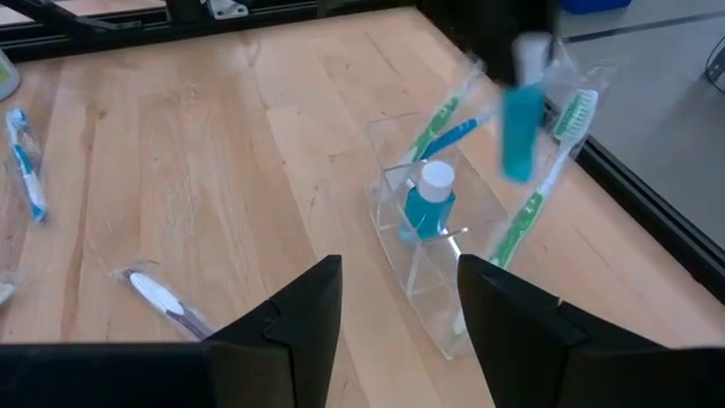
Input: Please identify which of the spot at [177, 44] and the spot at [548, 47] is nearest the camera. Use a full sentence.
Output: Between the spot at [177, 44] and the spot at [548, 47], the lens is nearest to the spot at [548, 47].
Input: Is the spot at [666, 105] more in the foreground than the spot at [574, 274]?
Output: No.
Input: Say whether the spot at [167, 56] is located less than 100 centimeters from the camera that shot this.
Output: Yes.
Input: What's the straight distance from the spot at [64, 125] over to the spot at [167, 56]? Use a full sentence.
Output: Taking depth into account, the spot at [64, 125] and the spot at [167, 56] are 16.5 centimeters apart.
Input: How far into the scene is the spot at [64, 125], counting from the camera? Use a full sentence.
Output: The estimated depth of the spot at [64, 125] from the camera is 41.2 centimeters.
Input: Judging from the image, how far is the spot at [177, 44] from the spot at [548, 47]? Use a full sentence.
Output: The actual distance between the spot at [177, 44] and the spot at [548, 47] is close to 51.7 centimeters.
